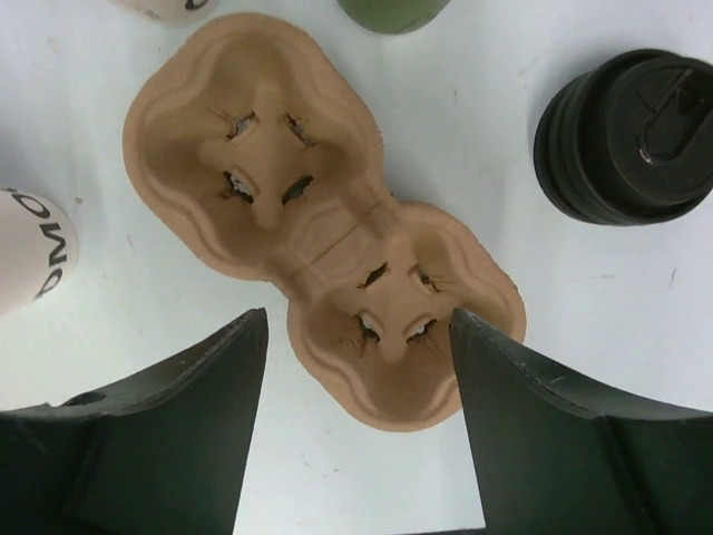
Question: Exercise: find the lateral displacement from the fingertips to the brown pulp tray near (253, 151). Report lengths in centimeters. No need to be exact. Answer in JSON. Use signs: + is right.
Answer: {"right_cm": -6}

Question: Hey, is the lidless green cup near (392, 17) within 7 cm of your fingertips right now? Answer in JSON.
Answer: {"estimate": false}

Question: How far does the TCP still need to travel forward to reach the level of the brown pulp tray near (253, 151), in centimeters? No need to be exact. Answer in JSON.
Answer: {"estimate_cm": 12}

